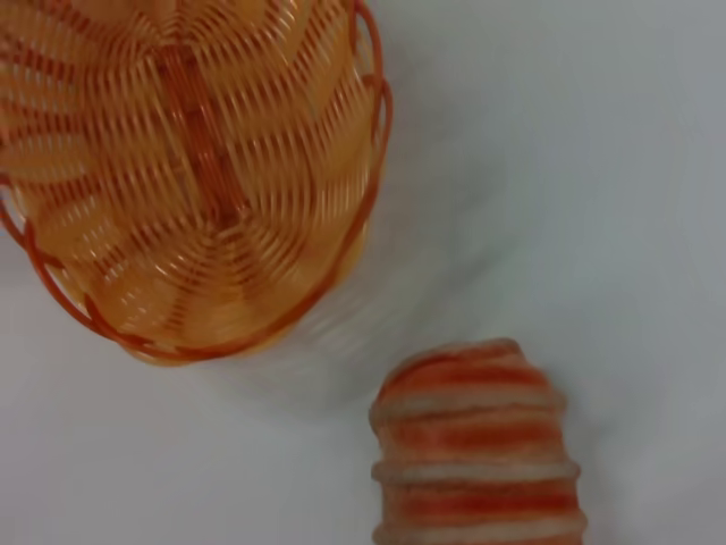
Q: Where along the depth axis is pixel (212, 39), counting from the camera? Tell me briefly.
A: Pixel (212, 39) is at a depth of 27 centimetres.
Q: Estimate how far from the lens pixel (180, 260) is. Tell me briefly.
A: Pixel (180, 260) is at a depth of 24 centimetres.
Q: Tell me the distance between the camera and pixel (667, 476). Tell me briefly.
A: Pixel (667, 476) appears at a camera distance of 23 centimetres.
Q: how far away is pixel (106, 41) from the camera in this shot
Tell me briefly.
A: The camera's distance to pixel (106, 41) comes out to 27 centimetres.
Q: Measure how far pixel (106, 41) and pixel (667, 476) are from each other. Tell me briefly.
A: The Euclidean distance from pixel (106, 41) to pixel (667, 476) measures 26 centimetres.
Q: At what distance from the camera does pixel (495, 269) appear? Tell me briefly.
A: The camera is separated from pixel (495, 269) by 25 centimetres.
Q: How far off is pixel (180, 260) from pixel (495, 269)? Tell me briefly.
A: The 3D distance between pixel (495, 269) and pixel (180, 260) comes to 11 centimetres.
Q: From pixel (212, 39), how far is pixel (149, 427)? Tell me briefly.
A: The straight-line distance between pixel (212, 39) and pixel (149, 427) is 15 centimetres.
